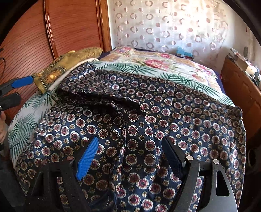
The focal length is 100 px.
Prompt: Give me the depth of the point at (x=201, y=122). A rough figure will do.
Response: About 14 cm

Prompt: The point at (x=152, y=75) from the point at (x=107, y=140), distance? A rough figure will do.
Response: About 20 cm

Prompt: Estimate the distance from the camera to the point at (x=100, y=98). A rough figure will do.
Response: About 17 cm

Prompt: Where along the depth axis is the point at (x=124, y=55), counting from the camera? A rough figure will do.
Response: About 105 cm

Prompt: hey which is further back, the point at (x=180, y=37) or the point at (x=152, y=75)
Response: The point at (x=180, y=37)

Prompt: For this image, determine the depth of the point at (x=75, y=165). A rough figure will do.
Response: About 6 cm

